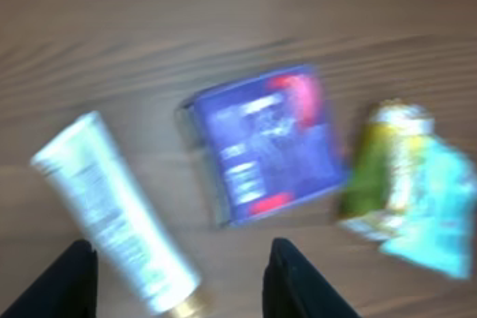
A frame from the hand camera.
How far left/right must the TCP travel to sit in line with the purple pack? [inches] right by 3.2
Find the distance between the white tube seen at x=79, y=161 and the camera. [inches] 16.6
Is the white tube sitting left or right of the fingertips? left
